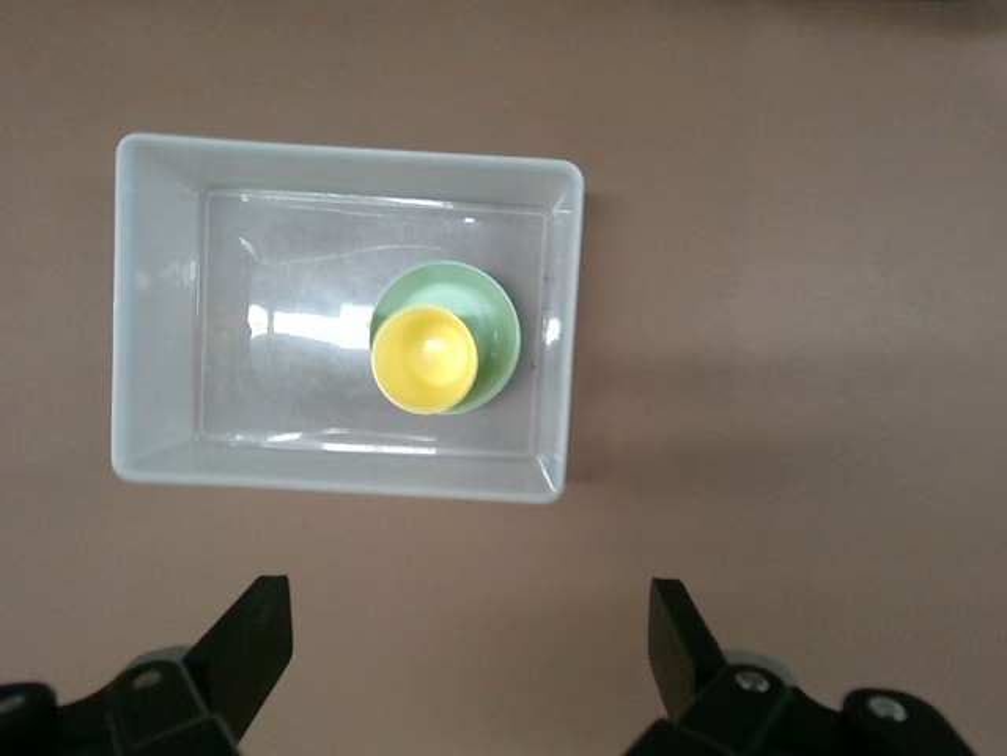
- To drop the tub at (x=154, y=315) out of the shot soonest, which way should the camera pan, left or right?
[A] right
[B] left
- [A]
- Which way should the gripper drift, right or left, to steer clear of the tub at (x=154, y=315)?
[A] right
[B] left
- [A]
